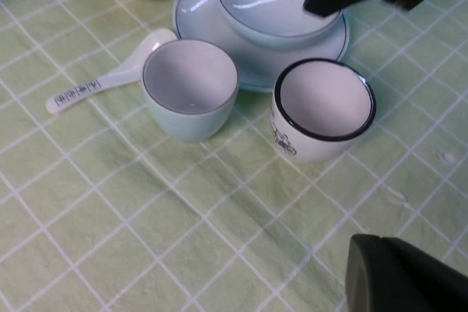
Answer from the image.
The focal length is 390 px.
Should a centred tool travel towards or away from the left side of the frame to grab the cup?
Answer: away from
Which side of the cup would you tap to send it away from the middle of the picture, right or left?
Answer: left
